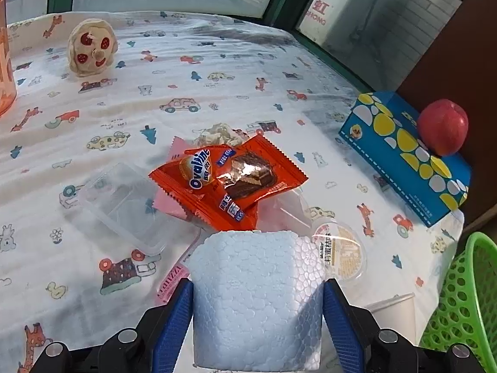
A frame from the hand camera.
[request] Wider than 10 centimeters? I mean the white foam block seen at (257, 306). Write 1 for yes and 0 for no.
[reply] 0
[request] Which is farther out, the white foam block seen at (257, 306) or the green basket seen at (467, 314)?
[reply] the green basket
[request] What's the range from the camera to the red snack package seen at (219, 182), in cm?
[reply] 17.7 centimeters
